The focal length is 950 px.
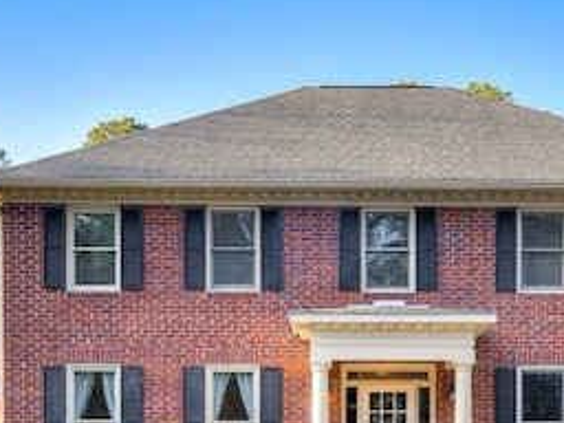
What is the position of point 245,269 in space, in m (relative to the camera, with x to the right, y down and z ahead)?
(-0.53, 0.88, 14.34)

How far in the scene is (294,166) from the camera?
1442cm

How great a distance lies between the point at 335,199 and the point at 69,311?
4235mm

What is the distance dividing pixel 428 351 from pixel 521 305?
1.84 metres

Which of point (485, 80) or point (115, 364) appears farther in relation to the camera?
point (485, 80)

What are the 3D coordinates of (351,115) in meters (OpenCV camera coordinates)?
(1.21, -1.62, 16.55)

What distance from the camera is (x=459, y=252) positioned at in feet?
46.1

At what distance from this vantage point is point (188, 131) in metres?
16.0

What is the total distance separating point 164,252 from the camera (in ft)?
47.2

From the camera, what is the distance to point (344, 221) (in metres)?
14.2

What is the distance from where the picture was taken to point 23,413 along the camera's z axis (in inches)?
555

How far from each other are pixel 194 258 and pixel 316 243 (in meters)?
1.80

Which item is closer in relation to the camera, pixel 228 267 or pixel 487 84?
pixel 228 267

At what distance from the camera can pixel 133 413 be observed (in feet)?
46.1

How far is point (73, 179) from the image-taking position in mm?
14114

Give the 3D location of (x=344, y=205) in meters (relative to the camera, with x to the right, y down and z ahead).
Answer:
(0.94, -0.08, 14.23)

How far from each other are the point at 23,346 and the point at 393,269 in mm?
5509

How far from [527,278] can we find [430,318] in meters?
2.04

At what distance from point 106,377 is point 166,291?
154 centimetres

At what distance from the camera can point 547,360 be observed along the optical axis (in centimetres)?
1367

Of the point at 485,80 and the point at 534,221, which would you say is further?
the point at 485,80
